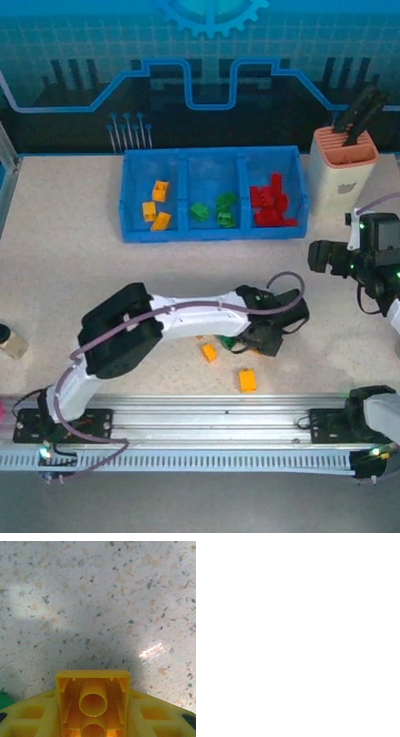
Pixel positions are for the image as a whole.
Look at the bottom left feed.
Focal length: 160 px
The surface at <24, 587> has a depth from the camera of 7.9 cm.
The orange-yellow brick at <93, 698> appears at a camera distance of 7.8 cm.
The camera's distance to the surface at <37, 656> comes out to 8.7 cm.
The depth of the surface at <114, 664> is 9.1 cm.
